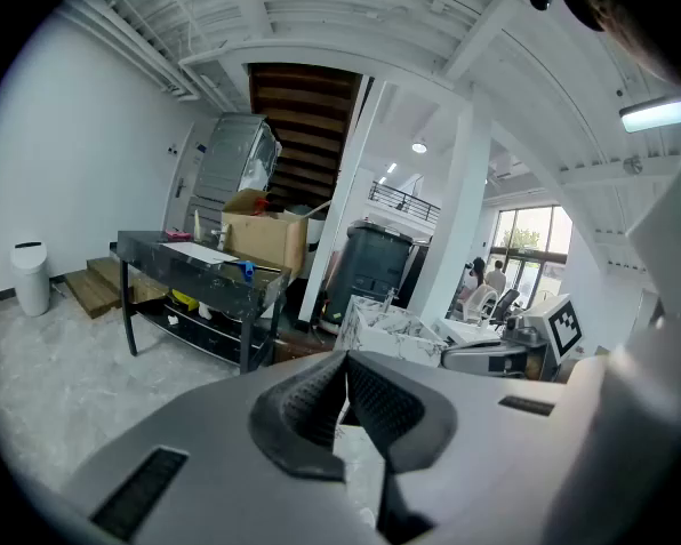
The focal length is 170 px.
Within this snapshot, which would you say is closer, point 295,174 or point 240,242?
point 240,242

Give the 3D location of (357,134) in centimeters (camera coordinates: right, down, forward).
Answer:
(12.7, -107.8, 111.6)

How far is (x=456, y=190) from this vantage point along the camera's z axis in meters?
1.070

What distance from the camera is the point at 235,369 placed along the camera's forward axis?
1.056 meters

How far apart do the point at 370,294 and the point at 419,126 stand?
5.670 metres

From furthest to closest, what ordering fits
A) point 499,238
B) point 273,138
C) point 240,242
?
point 499,238, point 273,138, point 240,242

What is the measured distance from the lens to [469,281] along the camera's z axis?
1.885m

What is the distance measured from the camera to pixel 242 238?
1033mm

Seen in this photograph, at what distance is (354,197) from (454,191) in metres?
1.371

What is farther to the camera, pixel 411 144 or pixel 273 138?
pixel 411 144

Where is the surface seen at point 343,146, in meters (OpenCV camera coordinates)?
(0.033, -1.569, 1.853)

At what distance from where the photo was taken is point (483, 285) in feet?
5.767

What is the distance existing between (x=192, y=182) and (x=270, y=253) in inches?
109.65

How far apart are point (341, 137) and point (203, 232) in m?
1.856

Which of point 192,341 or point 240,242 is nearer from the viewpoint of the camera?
point 192,341

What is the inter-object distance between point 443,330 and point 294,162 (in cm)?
277.8

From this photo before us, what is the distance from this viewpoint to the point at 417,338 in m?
0.707

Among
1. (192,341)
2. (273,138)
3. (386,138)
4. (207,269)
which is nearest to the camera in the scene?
(207,269)

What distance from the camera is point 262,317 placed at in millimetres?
1287

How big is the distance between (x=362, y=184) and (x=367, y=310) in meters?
1.843

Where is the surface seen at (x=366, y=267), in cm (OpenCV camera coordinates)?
(20.9, -3.7, 138.5)

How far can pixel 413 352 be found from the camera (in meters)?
0.707

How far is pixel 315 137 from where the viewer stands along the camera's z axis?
6.152 ft
